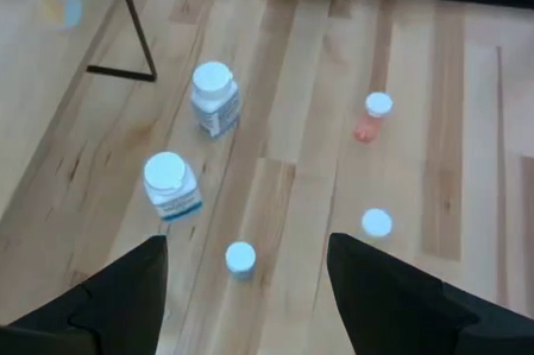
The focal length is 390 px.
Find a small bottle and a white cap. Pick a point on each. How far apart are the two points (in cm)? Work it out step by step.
Small bottle: pixel (173, 189), depth ≈ 35.7 cm
White cap: pixel (376, 219), depth ≈ 34.8 cm
Difference in the image plane ≈ 18.7 cm
Depth difference = 35.7 − 34.8 = 0.9 cm
Straight-line distance = √(difference in the image plane² + depth difference²) = √(18.7² + 0.9²) = 18.7 cm
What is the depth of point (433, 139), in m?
0.44
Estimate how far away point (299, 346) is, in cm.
36.7
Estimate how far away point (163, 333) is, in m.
0.38
